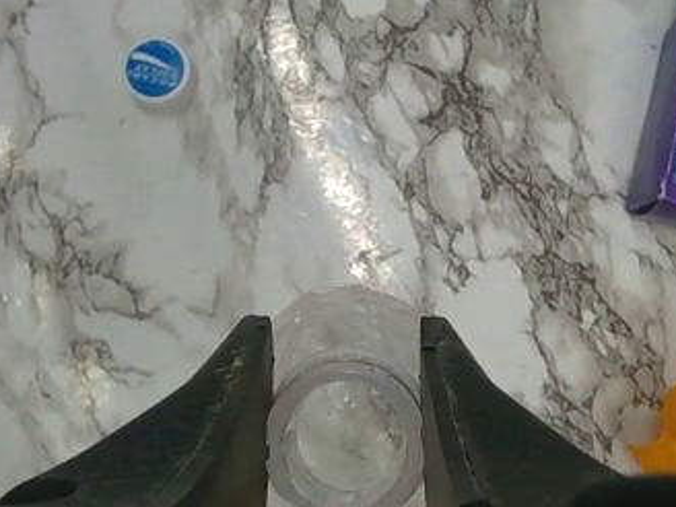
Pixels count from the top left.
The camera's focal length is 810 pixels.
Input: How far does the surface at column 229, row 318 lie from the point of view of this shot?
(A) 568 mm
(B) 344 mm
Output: B
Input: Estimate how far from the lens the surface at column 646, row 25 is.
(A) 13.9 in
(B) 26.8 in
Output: A
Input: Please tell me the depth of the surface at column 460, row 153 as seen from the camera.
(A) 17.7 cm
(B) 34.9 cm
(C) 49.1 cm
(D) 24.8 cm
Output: B
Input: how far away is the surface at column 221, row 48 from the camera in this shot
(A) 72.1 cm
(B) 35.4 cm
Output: B
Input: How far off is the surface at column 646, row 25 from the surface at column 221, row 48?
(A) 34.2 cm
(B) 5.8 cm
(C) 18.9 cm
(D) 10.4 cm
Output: C
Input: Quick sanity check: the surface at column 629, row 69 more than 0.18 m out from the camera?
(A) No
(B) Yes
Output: B
